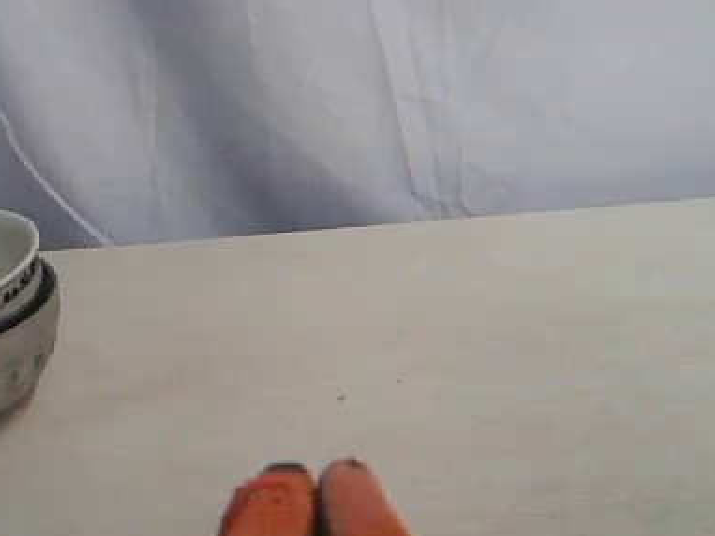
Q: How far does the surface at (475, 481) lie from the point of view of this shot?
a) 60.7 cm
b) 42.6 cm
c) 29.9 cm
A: b
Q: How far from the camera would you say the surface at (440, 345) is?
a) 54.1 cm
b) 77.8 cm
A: a
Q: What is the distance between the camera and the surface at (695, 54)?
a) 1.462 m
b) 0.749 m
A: b
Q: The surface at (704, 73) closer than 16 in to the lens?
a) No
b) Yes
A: a
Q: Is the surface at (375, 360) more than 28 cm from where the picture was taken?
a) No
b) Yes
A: b
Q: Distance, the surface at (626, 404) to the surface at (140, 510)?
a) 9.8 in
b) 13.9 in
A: a
